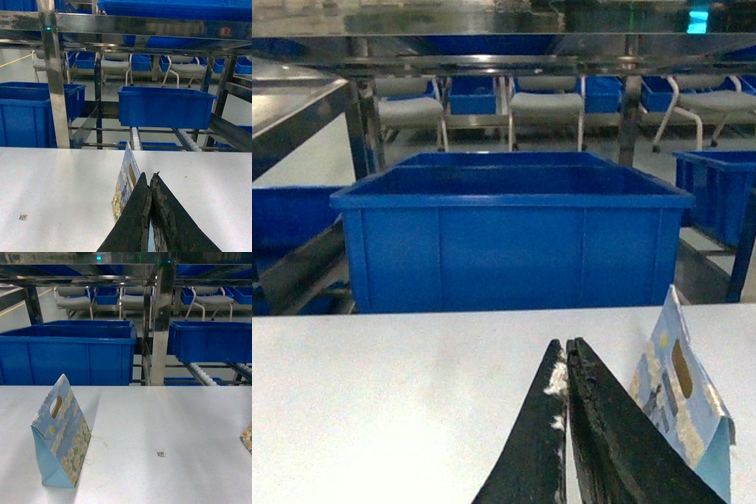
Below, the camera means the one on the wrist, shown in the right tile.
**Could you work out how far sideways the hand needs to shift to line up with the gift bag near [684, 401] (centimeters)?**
right: 9.5

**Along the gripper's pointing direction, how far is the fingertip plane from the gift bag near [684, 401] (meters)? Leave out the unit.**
0.142

